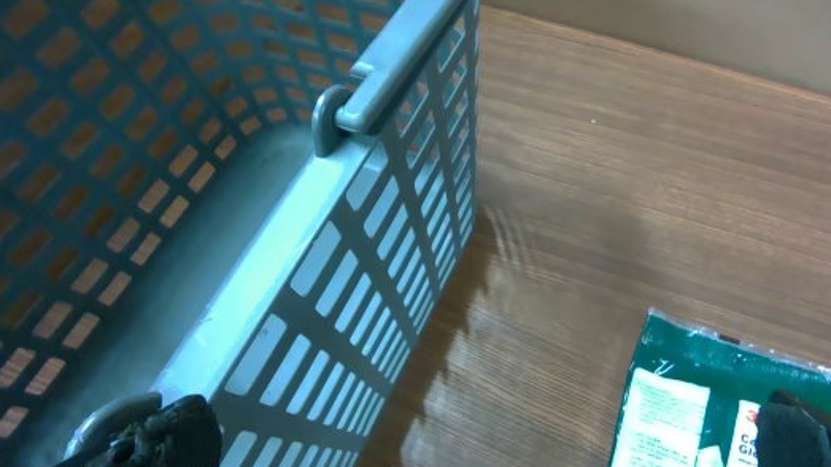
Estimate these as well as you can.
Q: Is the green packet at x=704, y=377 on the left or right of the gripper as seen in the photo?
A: right
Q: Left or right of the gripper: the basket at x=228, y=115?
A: left
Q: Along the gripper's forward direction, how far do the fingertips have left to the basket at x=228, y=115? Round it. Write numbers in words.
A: thirty-seven centimetres
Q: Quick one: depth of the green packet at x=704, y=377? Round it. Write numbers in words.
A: thirty-six centimetres
